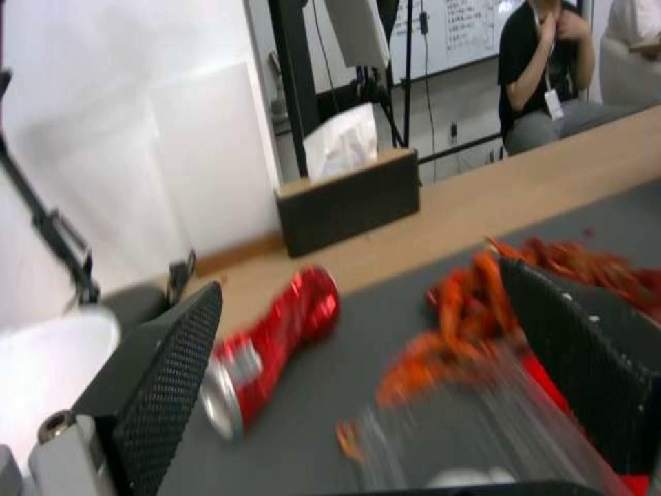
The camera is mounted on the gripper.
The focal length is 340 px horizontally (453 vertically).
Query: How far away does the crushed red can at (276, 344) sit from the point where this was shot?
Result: approx. 0.291 meters
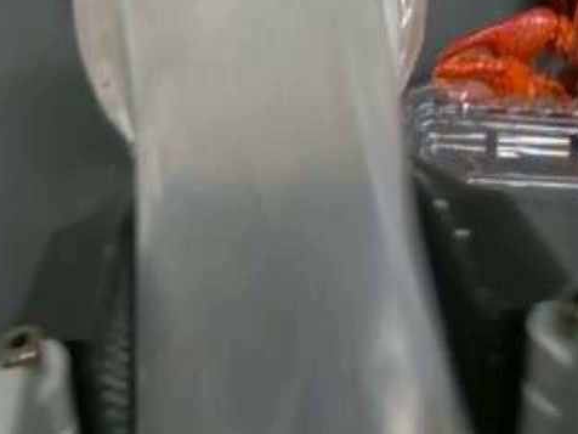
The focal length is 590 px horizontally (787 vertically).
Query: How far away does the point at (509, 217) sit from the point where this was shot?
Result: approx. 0.104 meters
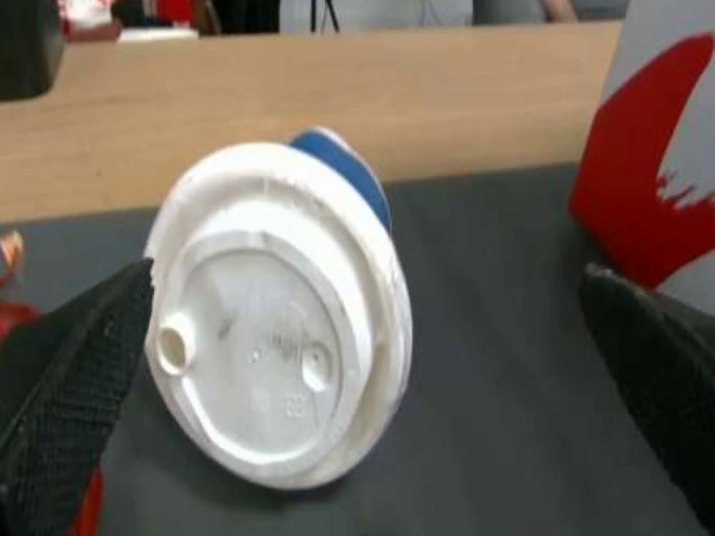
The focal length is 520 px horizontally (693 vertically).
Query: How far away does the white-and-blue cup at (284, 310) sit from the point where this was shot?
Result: approx. 0.156 meters
